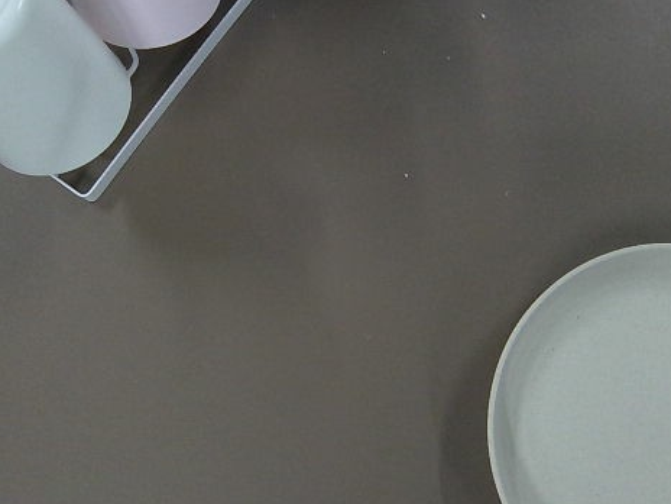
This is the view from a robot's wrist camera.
Looking at the spot at (x=35, y=122) and the spot at (x=220, y=294), what sits nearer the lens is the spot at (x=35, y=122).
The depth of the spot at (x=289, y=493) is 0.377 m.
The spot at (x=519, y=120) lies at roughly 0.407 m from the camera.
